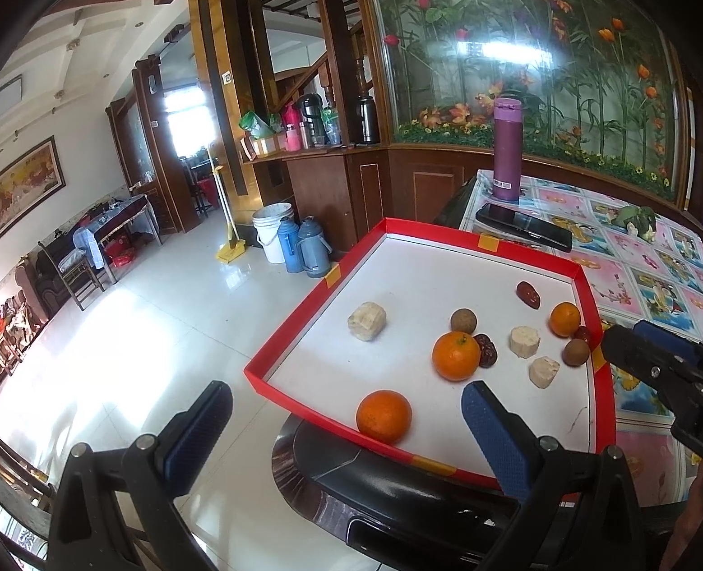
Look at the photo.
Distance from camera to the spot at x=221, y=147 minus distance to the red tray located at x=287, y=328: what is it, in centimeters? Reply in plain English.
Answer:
159 centimetres, approximately.
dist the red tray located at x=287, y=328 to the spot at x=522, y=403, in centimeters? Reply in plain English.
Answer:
About 19 centimetres apart.
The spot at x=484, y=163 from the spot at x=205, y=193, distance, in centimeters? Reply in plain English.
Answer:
~341 centimetres
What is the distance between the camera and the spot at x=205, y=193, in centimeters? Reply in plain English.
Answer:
The depth is 325 centimetres.
